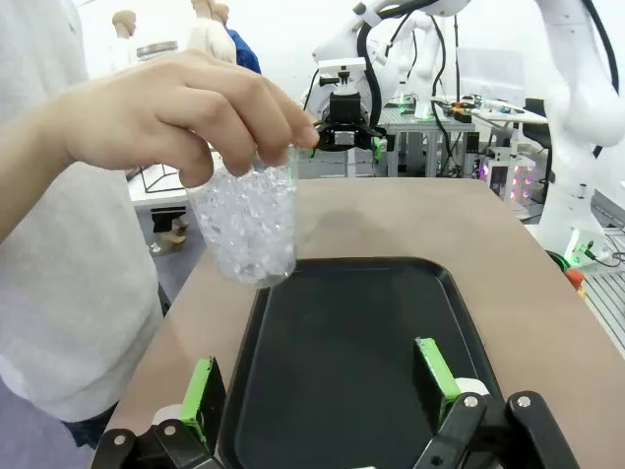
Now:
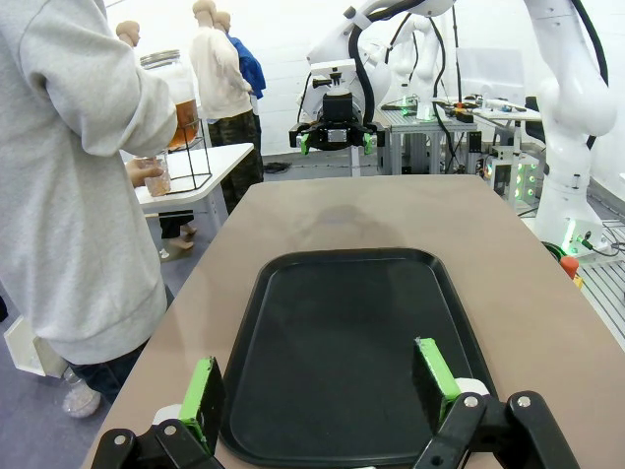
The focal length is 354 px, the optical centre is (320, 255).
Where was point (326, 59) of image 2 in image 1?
[333, 57]
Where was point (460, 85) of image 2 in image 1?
[458, 84]
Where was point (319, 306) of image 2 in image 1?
[324, 320]
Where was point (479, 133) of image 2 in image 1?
[477, 134]
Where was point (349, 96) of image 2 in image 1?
[357, 96]
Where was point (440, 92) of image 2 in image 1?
[438, 91]
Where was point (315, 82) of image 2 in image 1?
[322, 80]
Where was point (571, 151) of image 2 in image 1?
[578, 160]
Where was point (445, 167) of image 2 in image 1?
[441, 166]
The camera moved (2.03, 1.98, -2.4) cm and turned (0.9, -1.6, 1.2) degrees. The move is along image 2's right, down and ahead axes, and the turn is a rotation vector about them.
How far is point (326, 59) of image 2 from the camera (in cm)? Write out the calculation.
Match in image 1: (333, 57)
Lens distortion: too large to triangulate
Depth ≈ 62.2 cm
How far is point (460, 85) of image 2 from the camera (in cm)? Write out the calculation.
Match in image 1: (458, 84)
Lens distortion: too large to triangulate
Depth ≈ 232.5 cm
